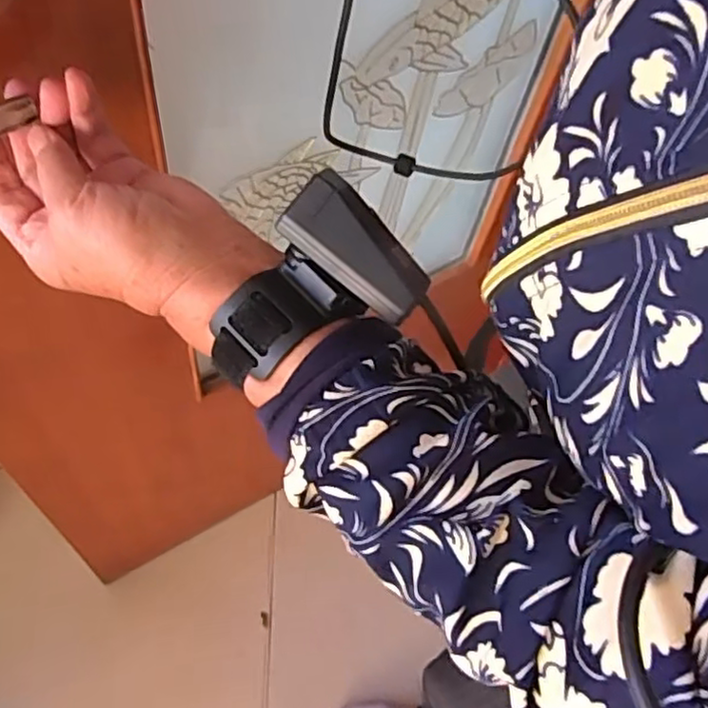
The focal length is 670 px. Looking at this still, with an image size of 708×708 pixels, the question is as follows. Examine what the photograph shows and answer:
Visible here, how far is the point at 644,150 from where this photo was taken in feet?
0.64

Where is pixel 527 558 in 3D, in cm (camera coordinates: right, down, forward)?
(5.7, 6.8, 23.0)

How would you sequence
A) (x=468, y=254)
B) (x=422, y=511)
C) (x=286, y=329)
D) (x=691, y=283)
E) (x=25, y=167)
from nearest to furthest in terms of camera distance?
(x=691, y=283) < (x=422, y=511) < (x=286, y=329) < (x=25, y=167) < (x=468, y=254)

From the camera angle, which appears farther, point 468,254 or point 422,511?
point 468,254

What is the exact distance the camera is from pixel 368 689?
1.06 m

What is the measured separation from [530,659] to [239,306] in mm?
168

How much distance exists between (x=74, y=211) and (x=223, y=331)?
0.279 feet

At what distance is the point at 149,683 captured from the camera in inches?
40.29

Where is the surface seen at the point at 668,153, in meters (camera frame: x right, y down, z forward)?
(0.083, -0.054, 0.188)

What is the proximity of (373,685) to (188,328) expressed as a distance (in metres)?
0.94

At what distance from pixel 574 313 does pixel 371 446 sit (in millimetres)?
88

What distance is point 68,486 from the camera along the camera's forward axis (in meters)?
0.77

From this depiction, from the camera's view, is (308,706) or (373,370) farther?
(308,706)

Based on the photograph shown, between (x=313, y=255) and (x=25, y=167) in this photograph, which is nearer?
(x=313, y=255)

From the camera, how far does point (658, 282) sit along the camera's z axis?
7.37 inches

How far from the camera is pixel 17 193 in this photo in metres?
0.33

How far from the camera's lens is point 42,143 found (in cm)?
30.9

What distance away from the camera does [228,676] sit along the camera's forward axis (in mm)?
1044

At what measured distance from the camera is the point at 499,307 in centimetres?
27.8

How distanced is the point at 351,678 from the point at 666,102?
1050 millimetres

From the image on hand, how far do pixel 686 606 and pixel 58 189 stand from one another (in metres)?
0.28

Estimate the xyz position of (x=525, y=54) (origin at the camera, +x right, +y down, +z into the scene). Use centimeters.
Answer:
(15.4, -27.4, 63.0)

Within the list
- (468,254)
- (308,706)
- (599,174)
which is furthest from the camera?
(308,706)
